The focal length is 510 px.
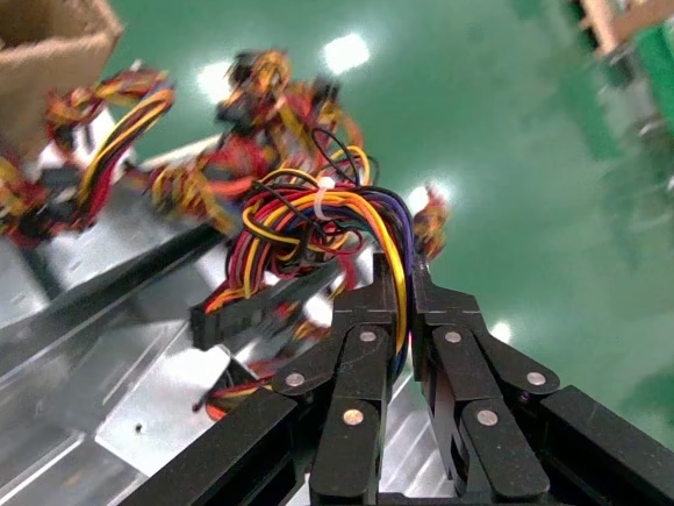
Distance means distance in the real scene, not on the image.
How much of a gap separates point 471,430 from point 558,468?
23 millimetres

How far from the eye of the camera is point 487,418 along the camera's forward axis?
87mm

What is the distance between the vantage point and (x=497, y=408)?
0.293 ft

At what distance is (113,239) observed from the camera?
41.4 centimetres

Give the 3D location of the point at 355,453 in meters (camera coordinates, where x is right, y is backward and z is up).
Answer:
(0.003, -0.082, -0.033)

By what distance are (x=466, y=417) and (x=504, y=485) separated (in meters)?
0.02

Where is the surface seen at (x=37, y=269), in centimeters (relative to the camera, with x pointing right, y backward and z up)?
(-21.6, -37.8, -1.2)

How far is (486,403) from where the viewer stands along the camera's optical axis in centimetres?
9.1

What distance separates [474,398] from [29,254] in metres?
0.38

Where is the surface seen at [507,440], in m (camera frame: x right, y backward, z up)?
(0.028, -0.082, -0.031)

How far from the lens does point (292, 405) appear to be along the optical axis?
96mm

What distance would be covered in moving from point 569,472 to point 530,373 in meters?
0.02

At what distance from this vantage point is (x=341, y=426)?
0.09 m

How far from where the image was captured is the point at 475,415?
8.8 cm

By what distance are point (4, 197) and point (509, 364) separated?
335 mm

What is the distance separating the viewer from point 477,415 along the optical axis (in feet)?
0.29

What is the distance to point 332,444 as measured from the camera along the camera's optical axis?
84 mm
